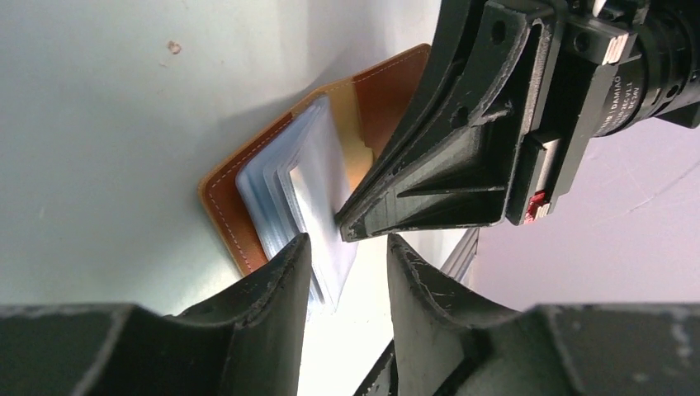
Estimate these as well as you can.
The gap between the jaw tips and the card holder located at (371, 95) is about 8.6 cm.
